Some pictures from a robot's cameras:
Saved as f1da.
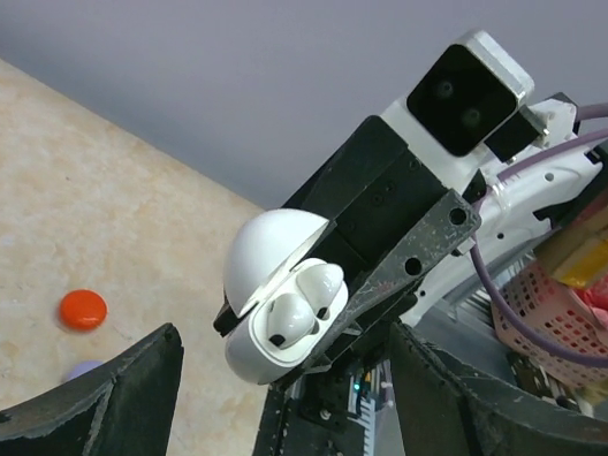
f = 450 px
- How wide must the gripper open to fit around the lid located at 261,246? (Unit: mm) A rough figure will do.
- About 19 mm
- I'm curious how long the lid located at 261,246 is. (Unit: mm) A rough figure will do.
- About 34 mm
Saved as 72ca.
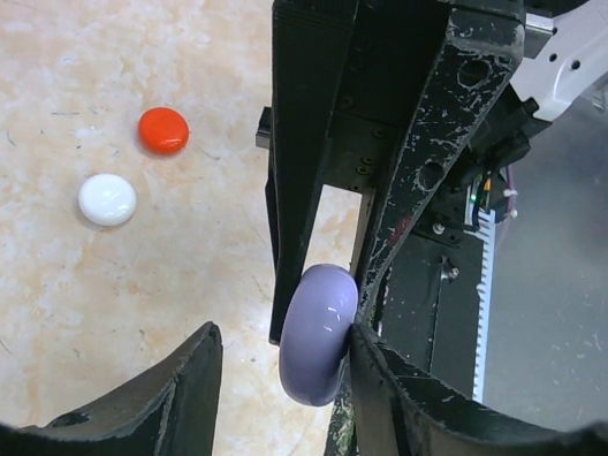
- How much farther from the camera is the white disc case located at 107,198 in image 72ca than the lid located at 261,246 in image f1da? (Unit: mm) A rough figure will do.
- 276 mm
